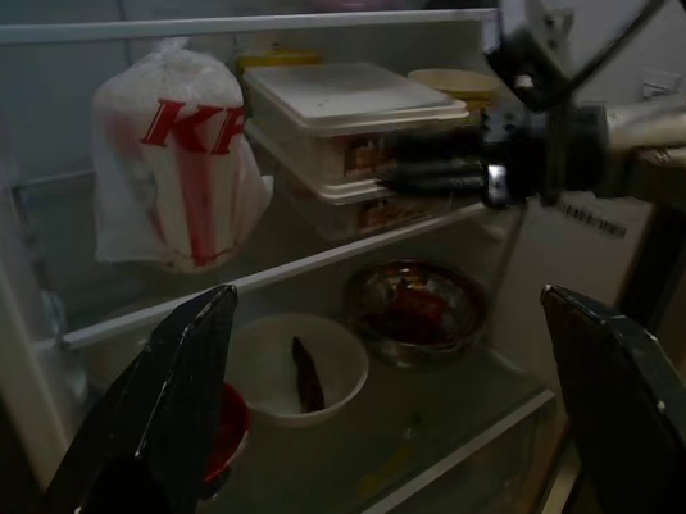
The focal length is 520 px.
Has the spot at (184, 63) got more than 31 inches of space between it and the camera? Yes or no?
No.

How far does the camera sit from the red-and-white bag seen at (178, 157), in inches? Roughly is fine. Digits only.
14

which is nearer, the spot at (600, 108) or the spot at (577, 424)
spot at (577, 424)

